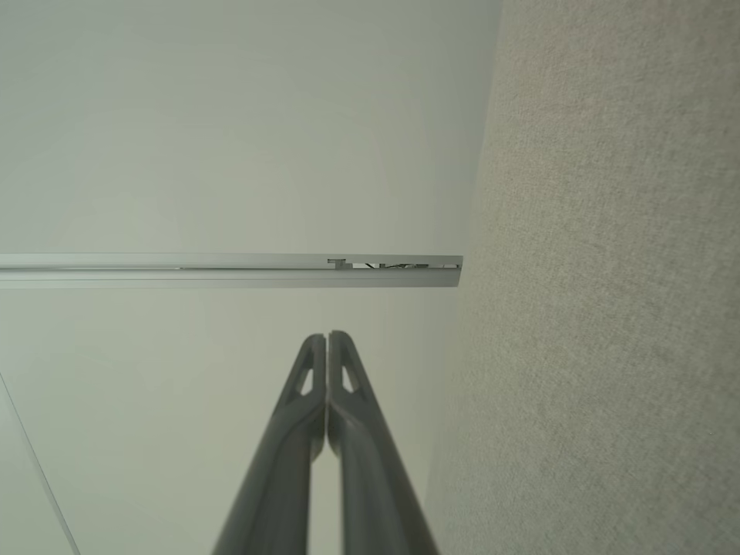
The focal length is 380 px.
Q: Which is closer: the point at (674, 211), the point at (362, 272)?
A: point at (674, 211)
Q: Under 40 centimeters from the camera, the point at (357, 37)?
A: No
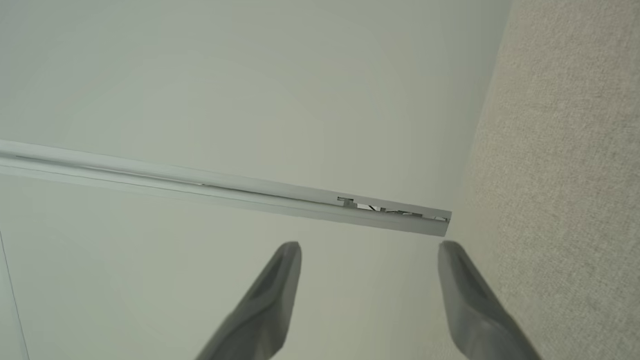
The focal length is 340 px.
Q: Which is closer: the point at (558, 75), the point at (28, 317)?
A: point at (558, 75)
Q: Under 32 centimeters from the camera, the point at (256, 50)?
A: No
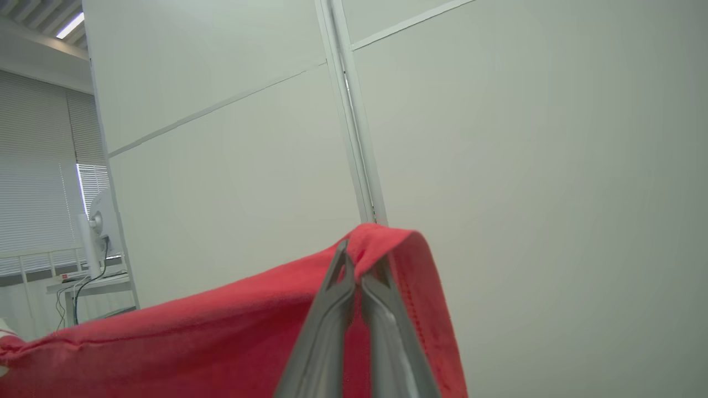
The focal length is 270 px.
Q: Which is closer: the point at (89, 382), the point at (43, 239)?
A: point at (89, 382)
Q: Under 50 centimeters from the camera, the point at (137, 49)?
A: No
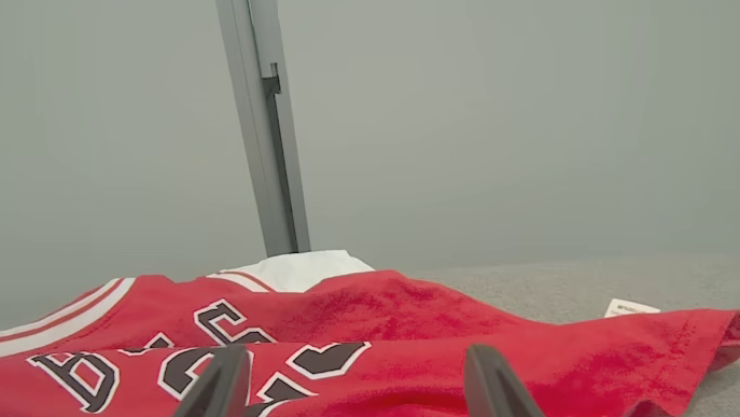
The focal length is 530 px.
Q: Which is closer: the point at (392, 109), the point at (618, 401)?
A: point at (618, 401)
Q: Under 90 centimeters from the camera, the point at (351, 33)?
A: Yes
